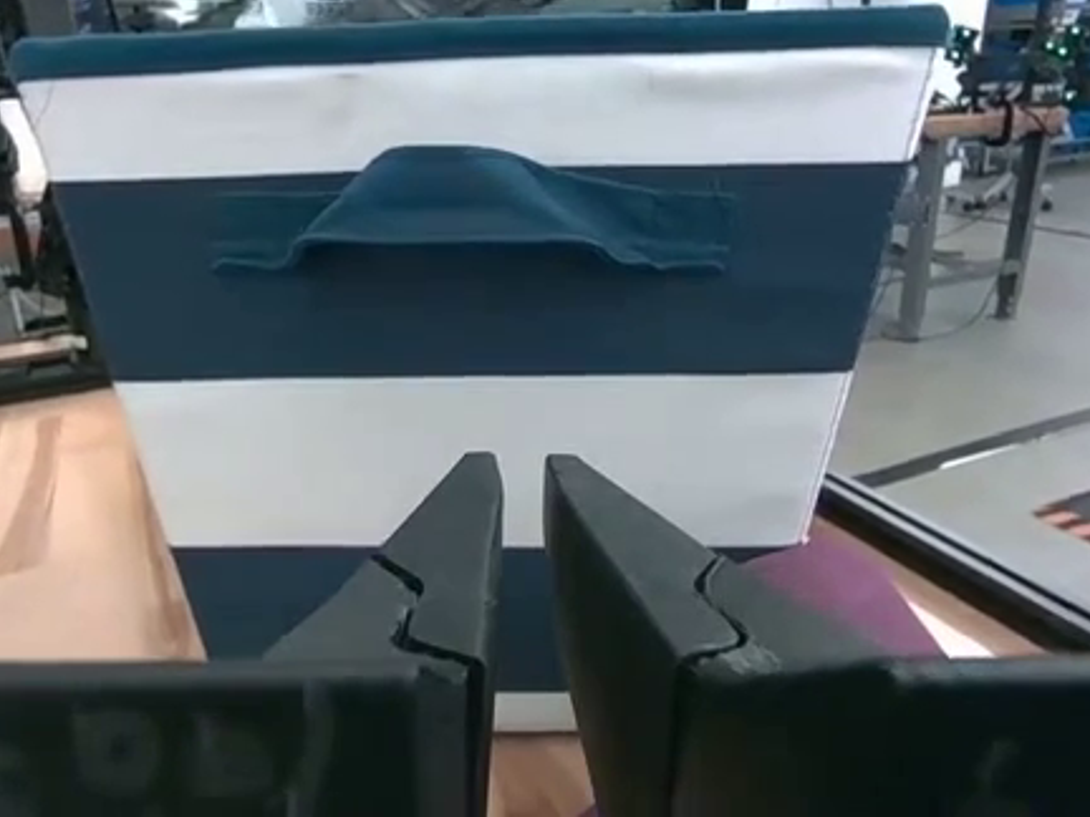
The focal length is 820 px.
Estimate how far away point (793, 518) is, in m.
0.28
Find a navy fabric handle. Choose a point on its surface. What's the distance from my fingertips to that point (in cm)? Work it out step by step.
Where the fingertips would meet: at (540, 503), depth: about 10.9 cm
Navy fabric handle: at (440, 197), depth: about 21.3 cm
Ahead = object depth - fingertip depth = 21.3 - 10.9 = 10.4 cm
Right of the fingertips: about -1.6 cm
Down from the fingertips: about -6.2 cm
Distance = sqrt(ahead^2 + right^2 + down^2) = sqrt(10.4^2 + (-1.6)^2 + (-6.2)^2) = 12.2 cm
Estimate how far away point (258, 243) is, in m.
0.24
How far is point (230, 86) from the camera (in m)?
0.23
